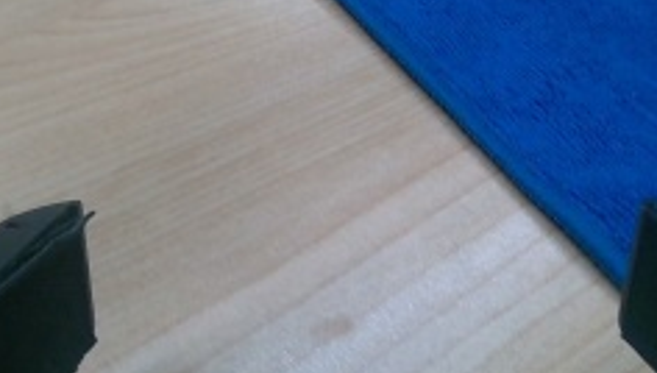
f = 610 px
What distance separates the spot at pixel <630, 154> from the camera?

162 mm

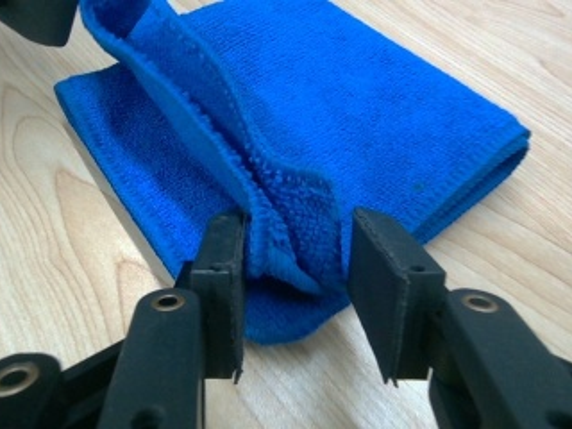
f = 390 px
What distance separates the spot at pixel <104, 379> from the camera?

62 mm

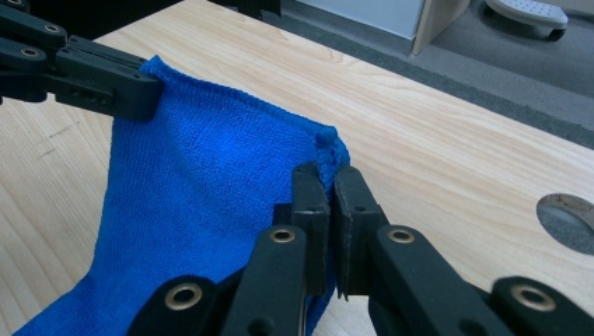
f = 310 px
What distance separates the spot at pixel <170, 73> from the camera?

138 mm

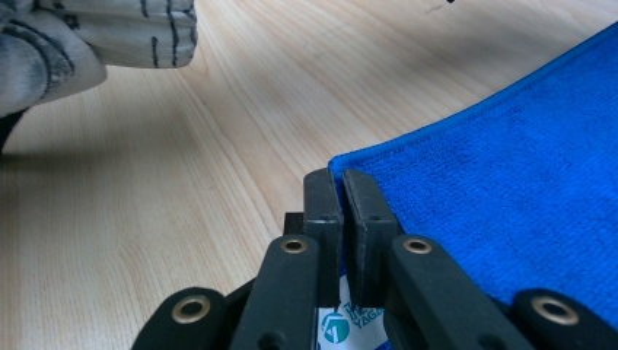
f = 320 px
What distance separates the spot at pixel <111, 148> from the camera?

180 mm

